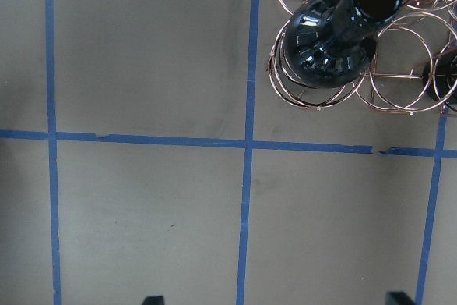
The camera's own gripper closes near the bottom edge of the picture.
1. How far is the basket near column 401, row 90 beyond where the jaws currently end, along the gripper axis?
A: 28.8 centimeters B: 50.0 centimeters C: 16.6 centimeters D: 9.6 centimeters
A
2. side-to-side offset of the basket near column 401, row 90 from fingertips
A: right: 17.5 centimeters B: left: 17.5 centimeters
A
